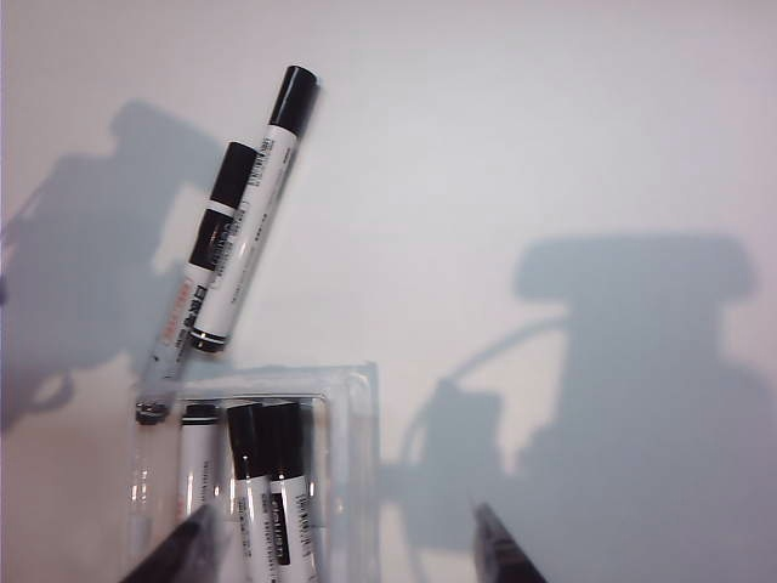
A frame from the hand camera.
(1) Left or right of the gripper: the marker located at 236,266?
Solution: left
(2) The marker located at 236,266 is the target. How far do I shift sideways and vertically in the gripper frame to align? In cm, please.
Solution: 7.1 centimeters to the left, 4.8 centimeters down
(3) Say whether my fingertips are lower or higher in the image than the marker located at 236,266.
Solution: lower
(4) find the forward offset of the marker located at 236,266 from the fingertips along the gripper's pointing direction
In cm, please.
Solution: approximately 16.9 centimeters
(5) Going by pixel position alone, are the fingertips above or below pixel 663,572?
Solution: above
